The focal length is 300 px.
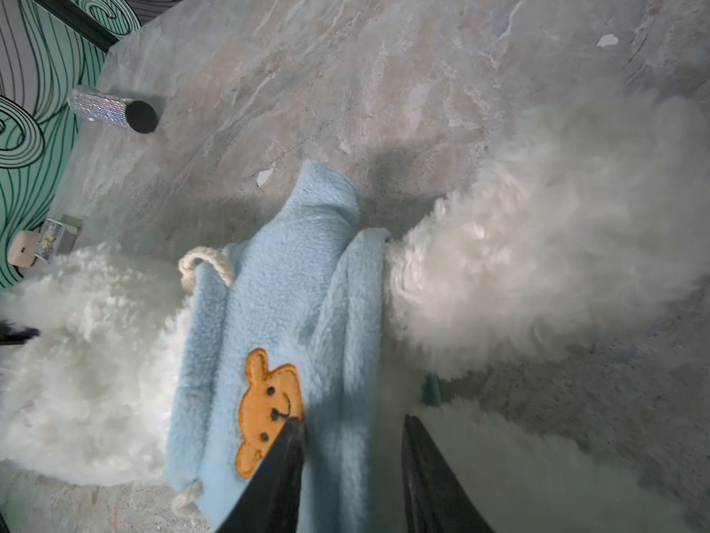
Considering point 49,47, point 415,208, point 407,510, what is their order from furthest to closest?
point 49,47 → point 415,208 → point 407,510

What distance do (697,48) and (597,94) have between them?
40mm

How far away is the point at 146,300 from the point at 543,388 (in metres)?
0.188

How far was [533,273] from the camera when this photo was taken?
0.261 feet

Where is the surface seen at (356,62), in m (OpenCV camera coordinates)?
(0.002, -0.157, 0.244)

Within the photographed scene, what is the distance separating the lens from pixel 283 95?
0.282 metres

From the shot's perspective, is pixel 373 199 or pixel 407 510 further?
pixel 373 199

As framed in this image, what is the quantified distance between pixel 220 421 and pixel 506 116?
20.6cm

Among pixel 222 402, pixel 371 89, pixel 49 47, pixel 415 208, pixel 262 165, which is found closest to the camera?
pixel 222 402

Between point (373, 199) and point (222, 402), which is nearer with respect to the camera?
point (222, 402)

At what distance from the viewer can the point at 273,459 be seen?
0.074m

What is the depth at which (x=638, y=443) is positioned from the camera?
120mm

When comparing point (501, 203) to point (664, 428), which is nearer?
point (501, 203)

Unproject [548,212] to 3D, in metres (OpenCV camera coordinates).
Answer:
(0.050, -0.013, 0.078)

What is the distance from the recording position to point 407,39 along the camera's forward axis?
0.225m

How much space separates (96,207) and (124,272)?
40.5 cm

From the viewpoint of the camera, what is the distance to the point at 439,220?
0.102 m

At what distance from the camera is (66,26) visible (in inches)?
22.58

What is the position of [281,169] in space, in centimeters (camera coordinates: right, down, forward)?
(-6.4, -7.9, 25.8)

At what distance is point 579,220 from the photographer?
0.073 meters

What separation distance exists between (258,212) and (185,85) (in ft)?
0.860

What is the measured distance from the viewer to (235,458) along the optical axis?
4.28 inches

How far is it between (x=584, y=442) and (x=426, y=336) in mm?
90
